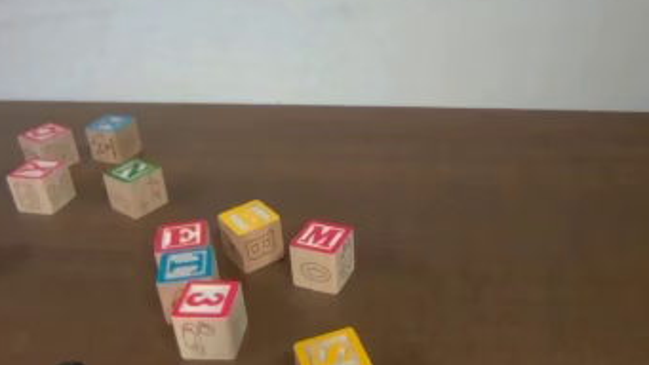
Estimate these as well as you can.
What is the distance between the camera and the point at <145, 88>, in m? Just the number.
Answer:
0.663
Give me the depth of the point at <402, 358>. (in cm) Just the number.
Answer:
33.2
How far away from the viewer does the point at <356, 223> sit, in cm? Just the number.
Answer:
45.1
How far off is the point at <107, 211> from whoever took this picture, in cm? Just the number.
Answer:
48.8
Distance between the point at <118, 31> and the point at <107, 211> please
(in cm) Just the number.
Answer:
23.0
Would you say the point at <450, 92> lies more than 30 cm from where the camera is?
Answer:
yes
